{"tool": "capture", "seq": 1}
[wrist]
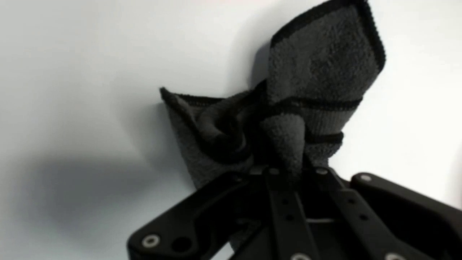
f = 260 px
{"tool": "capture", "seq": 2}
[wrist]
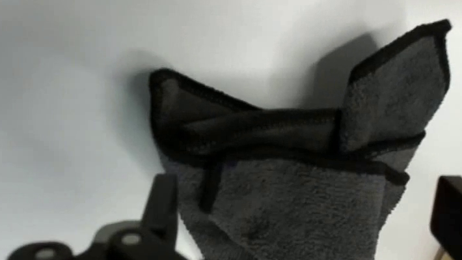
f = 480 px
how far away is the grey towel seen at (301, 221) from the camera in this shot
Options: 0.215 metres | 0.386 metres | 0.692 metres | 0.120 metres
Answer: 0.215 metres
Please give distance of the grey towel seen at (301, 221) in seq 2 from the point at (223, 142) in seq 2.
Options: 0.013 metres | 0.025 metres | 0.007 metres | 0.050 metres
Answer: 0.050 metres
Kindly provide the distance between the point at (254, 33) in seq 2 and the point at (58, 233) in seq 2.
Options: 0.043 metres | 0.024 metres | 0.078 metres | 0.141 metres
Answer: 0.141 metres
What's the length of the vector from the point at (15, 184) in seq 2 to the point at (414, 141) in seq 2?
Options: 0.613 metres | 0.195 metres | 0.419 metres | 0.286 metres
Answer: 0.195 metres
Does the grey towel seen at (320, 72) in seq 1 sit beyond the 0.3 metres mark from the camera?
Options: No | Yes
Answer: No
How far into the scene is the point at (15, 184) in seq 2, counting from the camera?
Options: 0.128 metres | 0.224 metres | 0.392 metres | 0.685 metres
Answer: 0.224 metres
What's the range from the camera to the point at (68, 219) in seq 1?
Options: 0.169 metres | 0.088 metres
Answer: 0.169 metres
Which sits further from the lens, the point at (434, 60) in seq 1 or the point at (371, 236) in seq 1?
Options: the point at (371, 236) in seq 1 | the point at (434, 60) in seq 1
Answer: the point at (434, 60) in seq 1
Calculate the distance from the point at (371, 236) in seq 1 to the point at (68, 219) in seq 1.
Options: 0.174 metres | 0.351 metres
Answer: 0.174 metres
